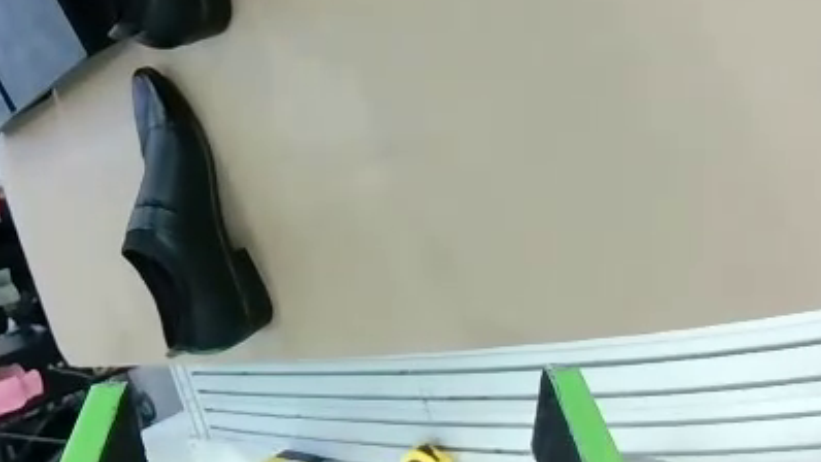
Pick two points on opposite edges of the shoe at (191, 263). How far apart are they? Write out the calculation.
Physical size ≈ 23.1 cm
Edges: (136, 125), (226, 349)
Size in the image = √((226 − 136)² + (349 − 125)²) = 241 px
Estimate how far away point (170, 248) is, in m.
0.641
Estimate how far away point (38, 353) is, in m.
1.959
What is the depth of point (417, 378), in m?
0.767
